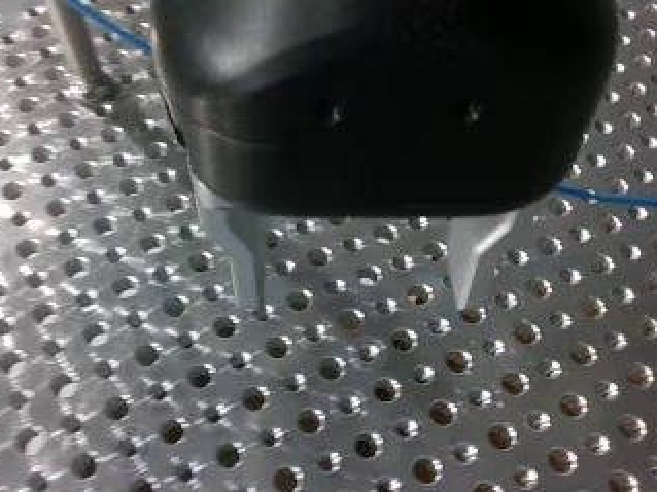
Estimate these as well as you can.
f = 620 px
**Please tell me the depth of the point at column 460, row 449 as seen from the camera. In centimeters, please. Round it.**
Relative to the camera, the point at column 460, row 449 sits at a depth of 21 cm.

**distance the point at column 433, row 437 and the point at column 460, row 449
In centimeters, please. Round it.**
Going straight from the point at column 433, row 437 to the point at column 460, row 449 covers 1 cm.

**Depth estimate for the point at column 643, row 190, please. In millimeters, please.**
The point at column 643, row 190 lies at roughly 263 mm from the camera.

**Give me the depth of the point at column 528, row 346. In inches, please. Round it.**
Relative to the camera, the point at column 528, row 346 sits at a depth of 9 in.

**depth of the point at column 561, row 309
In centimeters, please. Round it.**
Seen from the camera, the point at column 561, row 309 lies at a depth of 23 cm.

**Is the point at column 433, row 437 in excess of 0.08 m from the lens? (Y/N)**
Y

